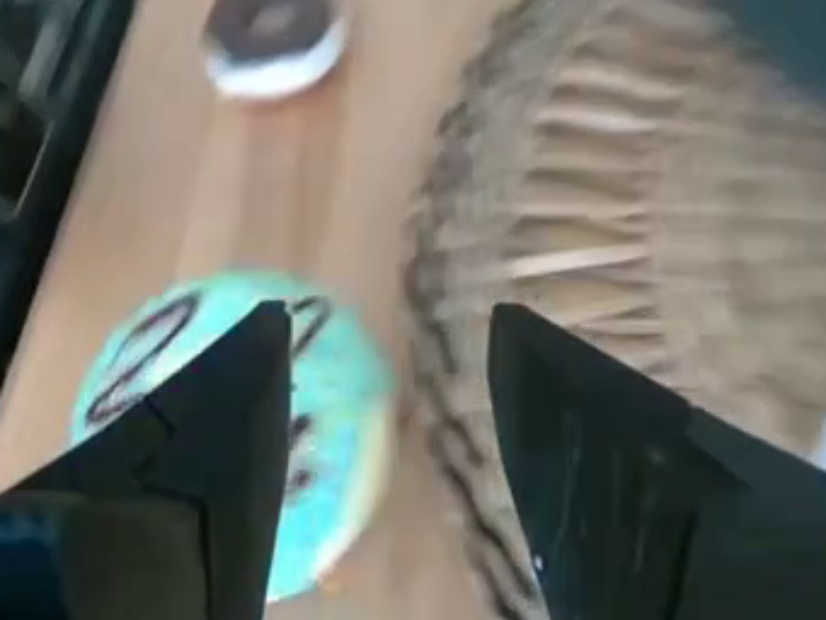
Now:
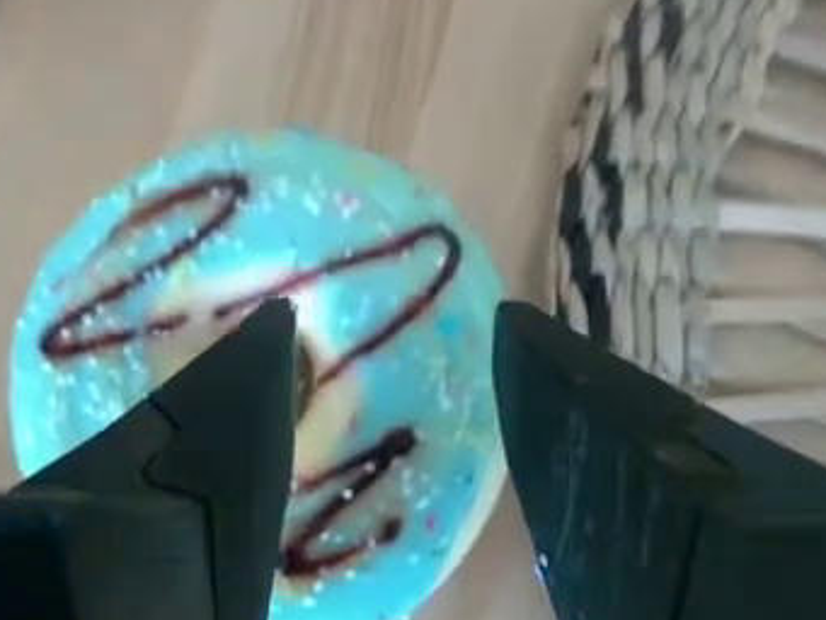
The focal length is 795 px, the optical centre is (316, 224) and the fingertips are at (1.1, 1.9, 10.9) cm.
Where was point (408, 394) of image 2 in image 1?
[305, 393]
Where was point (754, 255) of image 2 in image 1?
[540, 290]
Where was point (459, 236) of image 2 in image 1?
[332, 303]
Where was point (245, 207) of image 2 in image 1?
[196, 312]
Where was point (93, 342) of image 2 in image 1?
[115, 407]
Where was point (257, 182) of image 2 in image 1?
[203, 296]
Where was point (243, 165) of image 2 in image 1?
[195, 289]
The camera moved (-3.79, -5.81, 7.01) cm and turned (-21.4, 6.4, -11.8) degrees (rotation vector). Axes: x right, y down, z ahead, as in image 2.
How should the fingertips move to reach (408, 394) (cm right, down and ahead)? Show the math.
In image 1: (305, 393)
Lens distortion: small
Without the rotation = (305, 393) rotated by (21.4, -6.4, 11.8) degrees = (212, 79)
Disparity in y = 79 − 394 = -315 px
Pixels from centre = 79 − 224 = -145 px
Depth = (focal length × move down − pixels from centre × move ahead) / disparity = (795 × (-5.81) − (-145) × 7.01) / (-315) = (-4618.95 − (-1016.45)) / (-315) = -3602.5 / (-315) = 11.4 cm
Right of the camera = (x − centre x) × depth / focal length = (408 − 316) × 11.4 / 795 = 1.3 cm
Down from the camera = (y − centre y) × depth / focal length = (394 − 224) × 11.4 / 795 = 2.4 cm
From the fingertips = (right, down, depth) − fingertips = (1.3, 2.4, 11.4) − (1.1, 1.9, 10.9) = (0.2, 0.5, 0.5) cm
If I closed now, would that point be between the fingertips? yes
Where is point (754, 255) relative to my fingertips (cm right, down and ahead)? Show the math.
In image 1: (540, 290)
Lens distortion: small
Without the rotation = (540, 290) rotated by (21.4, -6.4, 11.8) degrees = (464, 27)
Disparity in x = 464 − 754 = -290 px
Pixels from centre = 464 − 316 = 148 px
Depth = (focal length × move right − pixels from centre × move ahead) / disparity = (795 × (-3.79) − 148 × 7.01) / (-290) = (-3013.05 − 1037.48) / (-290) = -4050.53 / (-290) = 14.0 cm
Right of the camera = (x − centre x) × depth / focal length = (754 − 316) × 14.0 / 795 = 7.7 cm
Down from the camera = (y − centre y) × depth / focal length = (255 − 224) × 14.0 / 795 = 0.5 cm
From the fingertips = (right, down, depth) − fingertips = (7.7, 0.5, 14.0) − (1.1, 1.9, 10.9) = (6.6, -1.4, 3.1) cm
If I closed now, would that point be between the fingertips? no
